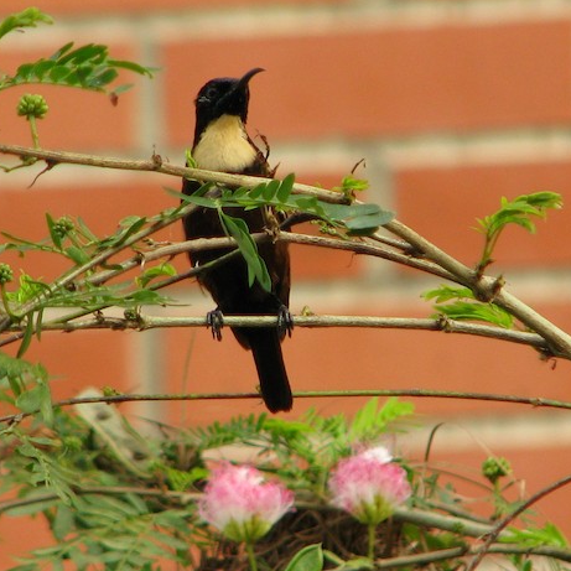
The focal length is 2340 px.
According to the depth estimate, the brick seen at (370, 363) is 1.4 m from the camera.
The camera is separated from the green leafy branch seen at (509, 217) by 0.8 m.
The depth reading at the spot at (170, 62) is 1.4 m.
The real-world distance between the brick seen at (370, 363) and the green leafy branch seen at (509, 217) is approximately 0.6 m.
